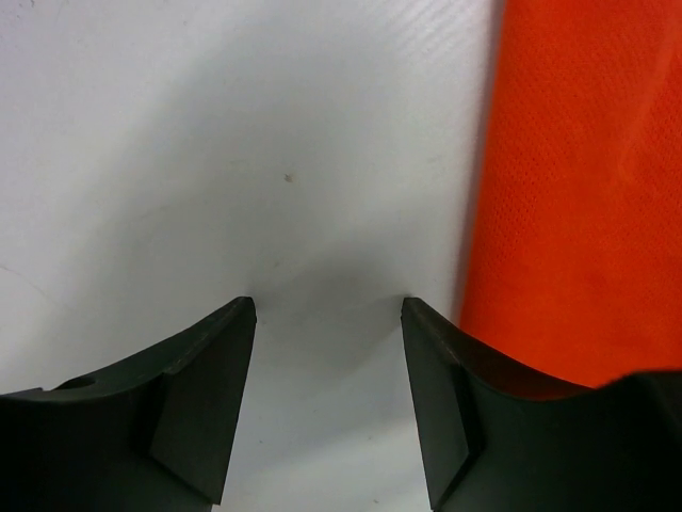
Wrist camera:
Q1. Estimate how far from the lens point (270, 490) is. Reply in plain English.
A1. Roughly 19.3 cm from the viewpoint.

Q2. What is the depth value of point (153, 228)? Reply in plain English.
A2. The camera is 13.8 cm from point (153, 228).

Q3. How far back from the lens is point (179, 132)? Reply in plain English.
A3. Roughly 12.5 cm from the viewpoint.

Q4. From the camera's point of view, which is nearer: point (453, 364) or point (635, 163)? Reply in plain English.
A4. It's point (453, 364).

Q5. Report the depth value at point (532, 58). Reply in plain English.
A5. Estimated at 11.3 cm.

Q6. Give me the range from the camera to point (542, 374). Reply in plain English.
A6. Roughly 7.7 cm from the viewpoint.

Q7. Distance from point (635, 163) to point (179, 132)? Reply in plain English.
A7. My estimate is 13.8 cm.

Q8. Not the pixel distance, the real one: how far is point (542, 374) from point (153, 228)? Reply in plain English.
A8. Estimated: 12.2 cm.

